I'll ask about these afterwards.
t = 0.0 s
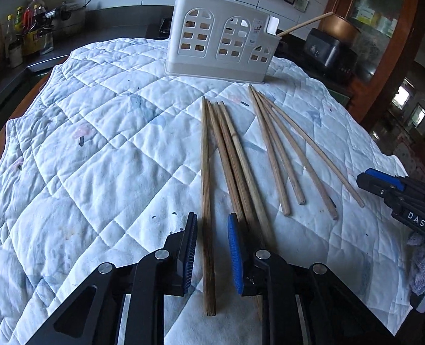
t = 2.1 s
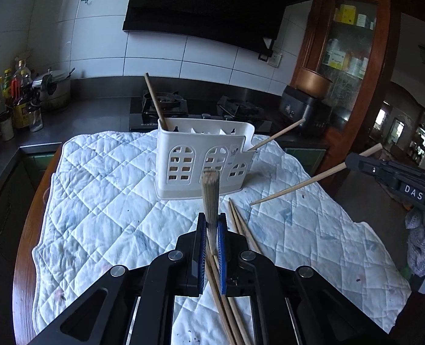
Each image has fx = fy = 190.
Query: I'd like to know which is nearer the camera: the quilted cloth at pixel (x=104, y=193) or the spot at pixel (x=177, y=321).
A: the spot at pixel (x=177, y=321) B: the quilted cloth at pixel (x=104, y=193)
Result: A: the spot at pixel (x=177, y=321)
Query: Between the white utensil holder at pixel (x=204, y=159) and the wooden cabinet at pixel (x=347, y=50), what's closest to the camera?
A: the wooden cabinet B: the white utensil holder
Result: B: the white utensil holder
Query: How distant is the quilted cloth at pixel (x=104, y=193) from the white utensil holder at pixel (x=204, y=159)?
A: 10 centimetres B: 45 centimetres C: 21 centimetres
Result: C: 21 centimetres
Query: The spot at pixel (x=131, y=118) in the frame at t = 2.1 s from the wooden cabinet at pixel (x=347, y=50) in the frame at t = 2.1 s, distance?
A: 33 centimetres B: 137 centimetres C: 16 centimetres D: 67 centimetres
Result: B: 137 centimetres
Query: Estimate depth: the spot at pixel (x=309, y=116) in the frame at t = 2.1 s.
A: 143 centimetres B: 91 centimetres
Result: B: 91 centimetres
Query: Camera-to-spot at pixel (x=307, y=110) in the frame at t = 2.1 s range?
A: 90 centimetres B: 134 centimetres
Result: A: 90 centimetres
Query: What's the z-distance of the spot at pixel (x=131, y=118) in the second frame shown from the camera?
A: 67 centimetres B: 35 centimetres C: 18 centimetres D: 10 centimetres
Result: A: 67 centimetres
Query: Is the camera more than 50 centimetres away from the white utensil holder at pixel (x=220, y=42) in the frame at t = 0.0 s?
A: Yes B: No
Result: B: No
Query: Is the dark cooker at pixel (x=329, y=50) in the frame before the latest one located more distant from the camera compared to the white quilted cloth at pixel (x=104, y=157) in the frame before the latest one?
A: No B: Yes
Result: B: Yes
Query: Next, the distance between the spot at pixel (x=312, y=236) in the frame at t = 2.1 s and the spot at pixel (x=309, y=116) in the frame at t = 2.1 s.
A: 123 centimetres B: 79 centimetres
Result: B: 79 centimetres
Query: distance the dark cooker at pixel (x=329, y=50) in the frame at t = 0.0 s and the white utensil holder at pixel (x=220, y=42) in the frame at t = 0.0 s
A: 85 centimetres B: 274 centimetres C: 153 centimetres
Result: A: 85 centimetres
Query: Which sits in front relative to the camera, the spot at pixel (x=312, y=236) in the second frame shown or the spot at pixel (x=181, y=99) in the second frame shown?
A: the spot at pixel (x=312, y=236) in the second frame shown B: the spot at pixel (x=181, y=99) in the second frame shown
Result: A: the spot at pixel (x=312, y=236) in the second frame shown
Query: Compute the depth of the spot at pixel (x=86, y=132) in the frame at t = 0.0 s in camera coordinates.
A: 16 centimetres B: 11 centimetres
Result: A: 16 centimetres
